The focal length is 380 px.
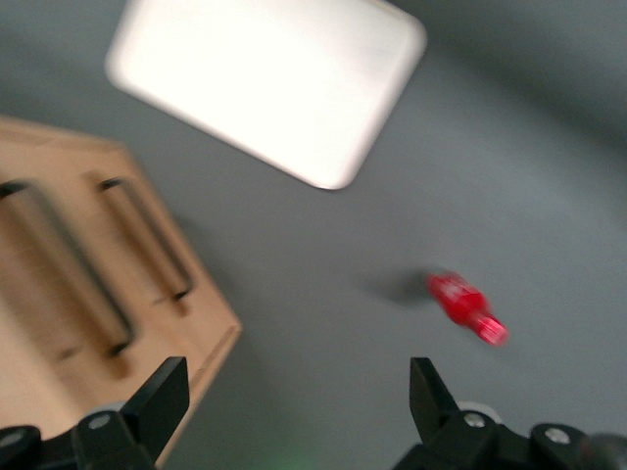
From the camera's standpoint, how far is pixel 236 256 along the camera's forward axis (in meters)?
0.589

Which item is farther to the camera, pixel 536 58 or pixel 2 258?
pixel 536 58

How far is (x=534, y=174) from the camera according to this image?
0.557 metres

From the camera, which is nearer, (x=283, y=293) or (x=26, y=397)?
(x=26, y=397)

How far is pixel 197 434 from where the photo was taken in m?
0.634

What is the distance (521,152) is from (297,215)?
0.346 m

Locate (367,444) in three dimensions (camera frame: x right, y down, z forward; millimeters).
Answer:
(83, 349, 627)

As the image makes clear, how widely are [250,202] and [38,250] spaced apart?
0.300 meters

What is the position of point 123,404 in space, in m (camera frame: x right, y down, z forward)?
(-0.057, 0.050, 0.109)

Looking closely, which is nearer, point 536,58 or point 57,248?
point 57,248

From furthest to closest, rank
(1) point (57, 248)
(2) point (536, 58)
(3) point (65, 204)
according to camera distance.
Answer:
(2) point (536, 58) > (3) point (65, 204) > (1) point (57, 248)

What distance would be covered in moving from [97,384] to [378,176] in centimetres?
43.1

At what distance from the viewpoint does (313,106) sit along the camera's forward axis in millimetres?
554

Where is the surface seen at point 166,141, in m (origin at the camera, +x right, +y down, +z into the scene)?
(-0.229, -0.142, 0.566)

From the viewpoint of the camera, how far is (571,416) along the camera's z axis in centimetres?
60.9

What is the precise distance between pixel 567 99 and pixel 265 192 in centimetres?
46.2

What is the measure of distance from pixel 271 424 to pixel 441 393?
0.592 metres

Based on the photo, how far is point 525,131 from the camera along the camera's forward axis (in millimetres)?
549

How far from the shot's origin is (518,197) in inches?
22.15

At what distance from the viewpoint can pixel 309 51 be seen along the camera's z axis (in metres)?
0.543

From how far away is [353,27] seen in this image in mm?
537

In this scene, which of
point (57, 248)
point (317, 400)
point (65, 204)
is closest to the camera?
point (57, 248)

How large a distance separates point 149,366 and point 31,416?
10.5cm
